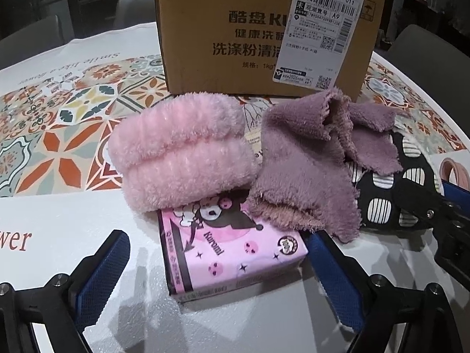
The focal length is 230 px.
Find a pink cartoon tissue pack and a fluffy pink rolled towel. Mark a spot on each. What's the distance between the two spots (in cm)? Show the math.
Pink cartoon tissue pack: at (232, 251), depth ~ 10.5 cm
Fluffy pink rolled towel: at (183, 157), depth ~ 10.7 cm
Offset across the image ~ 5.0 cm
Depth offset = 10.7 - 10.5 = 0.2 cm
Straight-line distance = sqrt(offset across the image**2 + depth offset**2) = sqrt(5.0**2 + 0.2**2) = 5.0 cm
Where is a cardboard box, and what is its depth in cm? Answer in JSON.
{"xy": [251, 28], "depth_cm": 18.8}
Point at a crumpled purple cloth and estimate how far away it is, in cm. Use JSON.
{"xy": [304, 168], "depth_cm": 13.2}
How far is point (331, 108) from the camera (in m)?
0.13
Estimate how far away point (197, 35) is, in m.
0.19
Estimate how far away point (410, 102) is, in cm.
27.5
